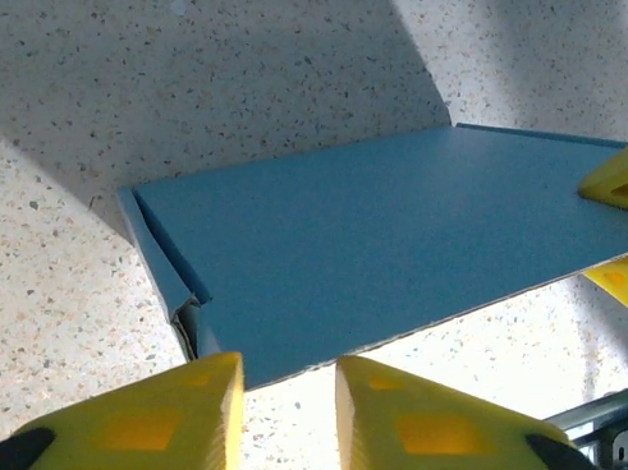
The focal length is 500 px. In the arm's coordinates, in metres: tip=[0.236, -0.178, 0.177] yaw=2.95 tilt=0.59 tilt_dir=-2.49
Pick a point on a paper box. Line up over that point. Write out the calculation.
Paper box: pixel (383, 239)
Spot straight below the gripper: (270, 365)
Error right in the image ≈ 0.051 m
Error up in the image ≈ 0.019 m
Image right, in the arm's axes = (cos(yaw), sin(yaw)) = (cos(2.95), sin(2.95)) = (-0.982, 0.190)
Image up, in the arm's axes = (-sin(yaw), cos(yaw)) = (-0.190, -0.982)
Move = error right × image right + error up × image up = 0.051 × (-0.982, 0.190) + 0.019 × (-0.190, -0.982) = (-0.054, -0.009) m
Goal = tip + move = (0.236, -0.178) + (-0.054, -0.009) = (0.182, -0.187) m
Length of the move = √((-0.054)² + (-0.009)²) = 0.055 m
Lined up to begin with (within 0.02 m)? 0.055 ≥ 0.02, so no
